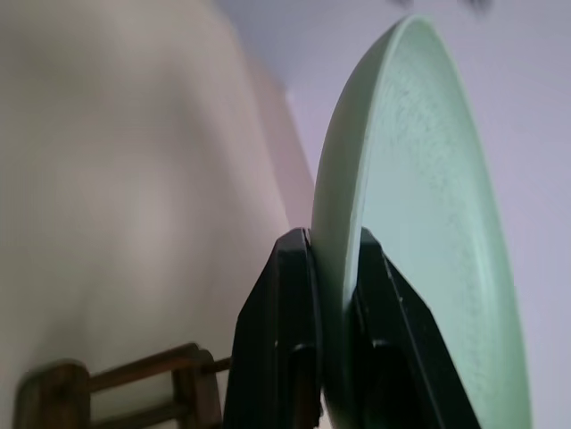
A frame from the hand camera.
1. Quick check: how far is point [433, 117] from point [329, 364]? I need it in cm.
15
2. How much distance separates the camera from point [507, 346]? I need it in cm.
21
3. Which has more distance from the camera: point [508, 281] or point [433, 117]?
point [508, 281]
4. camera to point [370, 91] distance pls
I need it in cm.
8
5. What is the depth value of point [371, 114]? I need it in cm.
7
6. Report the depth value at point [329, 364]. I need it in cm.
7
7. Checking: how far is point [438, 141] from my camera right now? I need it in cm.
18
